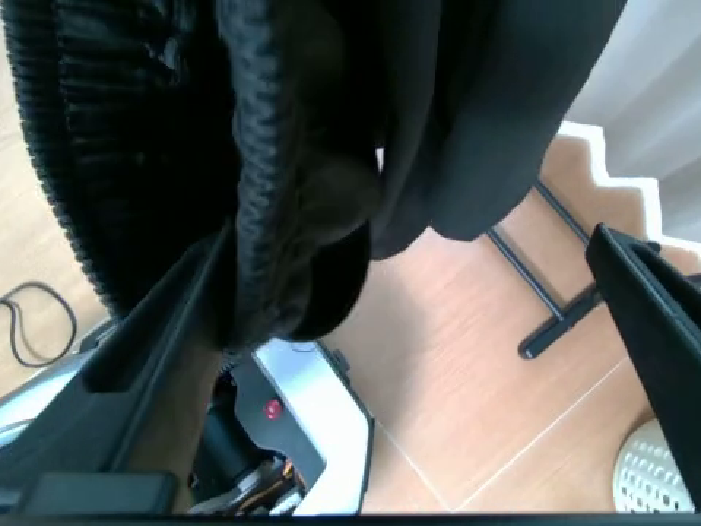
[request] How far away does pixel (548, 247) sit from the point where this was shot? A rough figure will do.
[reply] 1.04m
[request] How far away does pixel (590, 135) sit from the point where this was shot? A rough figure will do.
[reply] 1.07m
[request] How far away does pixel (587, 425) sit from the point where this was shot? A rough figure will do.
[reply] 0.98m
